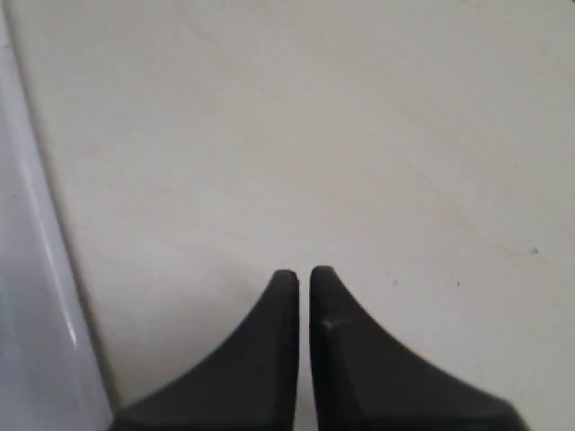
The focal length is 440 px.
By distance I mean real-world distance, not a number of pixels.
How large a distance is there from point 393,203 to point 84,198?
12.3cm

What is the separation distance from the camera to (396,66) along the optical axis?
215 mm

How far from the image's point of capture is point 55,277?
0.498ft

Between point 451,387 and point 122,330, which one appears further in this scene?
point 122,330

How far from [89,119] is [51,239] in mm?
47

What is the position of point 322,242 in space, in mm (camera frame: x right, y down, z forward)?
(14, 18, 179)

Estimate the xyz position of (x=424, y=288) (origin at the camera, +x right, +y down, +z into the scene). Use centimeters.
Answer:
(5.7, 3.7, 18.3)

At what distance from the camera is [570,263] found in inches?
8.02

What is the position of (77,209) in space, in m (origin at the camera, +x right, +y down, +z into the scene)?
(-0.075, 0.004, 0.160)

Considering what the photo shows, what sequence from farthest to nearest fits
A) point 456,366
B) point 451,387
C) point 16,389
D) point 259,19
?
point 259,19 → point 456,366 → point 16,389 → point 451,387

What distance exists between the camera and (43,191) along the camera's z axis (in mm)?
159

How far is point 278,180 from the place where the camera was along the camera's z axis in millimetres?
183

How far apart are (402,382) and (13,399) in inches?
5.18

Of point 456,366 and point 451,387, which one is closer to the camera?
point 451,387

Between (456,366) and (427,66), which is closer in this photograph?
(456,366)

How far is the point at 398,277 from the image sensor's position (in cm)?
18.2

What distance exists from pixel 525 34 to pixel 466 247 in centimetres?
13.1

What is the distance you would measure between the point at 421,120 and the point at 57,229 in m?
0.16

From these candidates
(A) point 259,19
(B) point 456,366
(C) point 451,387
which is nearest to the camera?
(C) point 451,387

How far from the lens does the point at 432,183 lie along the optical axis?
200 mm

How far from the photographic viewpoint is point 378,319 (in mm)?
175

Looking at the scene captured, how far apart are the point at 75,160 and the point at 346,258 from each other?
0.11 m

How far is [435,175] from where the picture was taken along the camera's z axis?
201 mm
